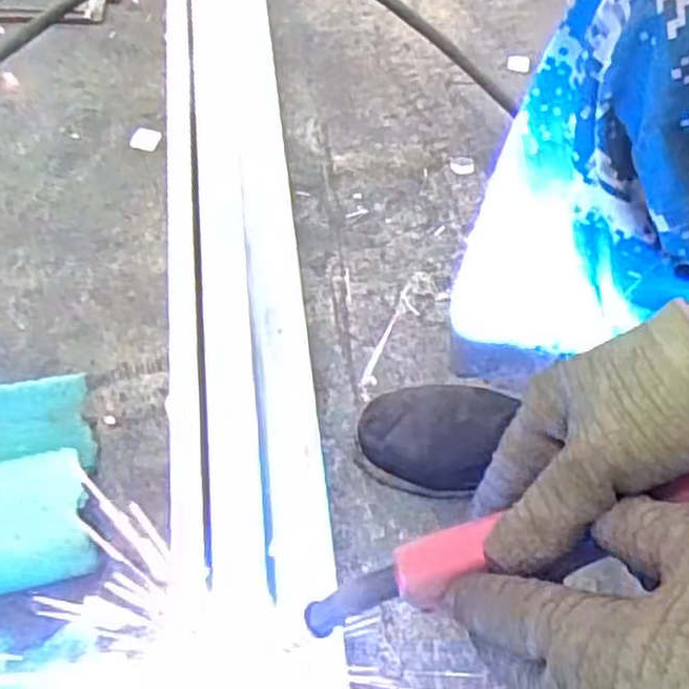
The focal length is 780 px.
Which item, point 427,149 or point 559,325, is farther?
point 427,149

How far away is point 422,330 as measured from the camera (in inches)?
30.74

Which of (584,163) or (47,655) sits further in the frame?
(47,655)

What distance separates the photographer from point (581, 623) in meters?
0.248

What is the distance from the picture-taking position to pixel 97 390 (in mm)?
729

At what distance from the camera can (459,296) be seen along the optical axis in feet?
1.798

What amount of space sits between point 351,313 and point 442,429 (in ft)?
0.572

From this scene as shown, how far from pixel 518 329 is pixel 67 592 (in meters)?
0.410

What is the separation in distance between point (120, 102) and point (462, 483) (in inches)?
23.66

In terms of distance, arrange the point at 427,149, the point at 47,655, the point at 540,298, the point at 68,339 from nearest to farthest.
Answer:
the point at 540,298
the point at 47,655
the point at 68,339
the point at 427,149

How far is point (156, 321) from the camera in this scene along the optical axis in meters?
0.769

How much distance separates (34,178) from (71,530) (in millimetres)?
421

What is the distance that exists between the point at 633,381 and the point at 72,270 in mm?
636

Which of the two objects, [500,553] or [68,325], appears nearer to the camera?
[500,553]

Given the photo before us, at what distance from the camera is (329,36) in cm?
99.2

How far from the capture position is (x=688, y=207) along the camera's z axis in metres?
0.372

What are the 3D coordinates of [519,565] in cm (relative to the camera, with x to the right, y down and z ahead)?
(6.9, 8.7, 31.0)

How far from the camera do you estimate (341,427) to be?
725 mm

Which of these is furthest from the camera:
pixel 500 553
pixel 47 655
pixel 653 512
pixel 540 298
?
pixel 47 655

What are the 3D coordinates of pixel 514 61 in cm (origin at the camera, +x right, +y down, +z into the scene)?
(22.2, -36.8, 99.6)

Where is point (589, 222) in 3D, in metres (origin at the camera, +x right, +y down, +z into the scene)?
(0.139, -0.069, 0.437)

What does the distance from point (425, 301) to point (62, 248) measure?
37.8 centimetres

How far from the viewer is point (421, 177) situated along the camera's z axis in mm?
884
